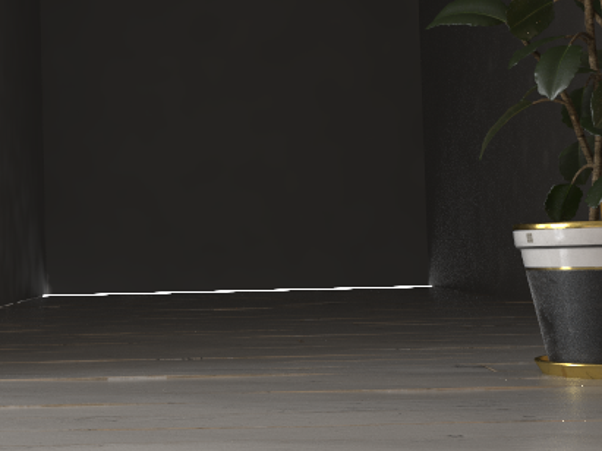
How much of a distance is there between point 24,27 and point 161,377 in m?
5.83

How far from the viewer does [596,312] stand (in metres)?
2.52

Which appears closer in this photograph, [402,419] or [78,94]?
[402,419]

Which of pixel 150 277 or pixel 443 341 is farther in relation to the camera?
pixel 150 277

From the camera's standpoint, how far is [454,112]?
7.97 m

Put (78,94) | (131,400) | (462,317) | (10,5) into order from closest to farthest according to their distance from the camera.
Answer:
(131,400) < (462,317) < (10,5) < (78,94)

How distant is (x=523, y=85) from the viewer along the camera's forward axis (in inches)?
248

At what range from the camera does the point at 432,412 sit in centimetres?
203

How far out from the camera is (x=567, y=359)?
258 centimetres

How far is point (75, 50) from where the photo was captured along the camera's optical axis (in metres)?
8.96

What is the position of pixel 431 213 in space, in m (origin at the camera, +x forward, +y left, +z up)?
(8.89, -0.86, 0.09)

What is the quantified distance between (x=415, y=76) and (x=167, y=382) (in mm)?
6773

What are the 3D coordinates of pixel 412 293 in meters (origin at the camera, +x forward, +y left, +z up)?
(7.61, -0.63, -0.39)

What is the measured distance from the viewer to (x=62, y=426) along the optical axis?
1912 mm

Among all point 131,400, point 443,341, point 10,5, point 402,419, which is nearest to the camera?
point 402,419

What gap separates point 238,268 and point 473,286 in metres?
2.00

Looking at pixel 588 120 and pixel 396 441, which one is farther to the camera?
pixel 588 120

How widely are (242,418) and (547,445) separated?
505mm

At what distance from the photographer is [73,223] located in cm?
893

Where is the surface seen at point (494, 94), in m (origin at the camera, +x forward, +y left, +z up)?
(6.91, -0.99, 0.68)

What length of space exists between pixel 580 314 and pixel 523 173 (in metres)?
3.88

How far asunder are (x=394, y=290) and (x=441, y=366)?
5.37 m

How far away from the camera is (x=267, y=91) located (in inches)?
356
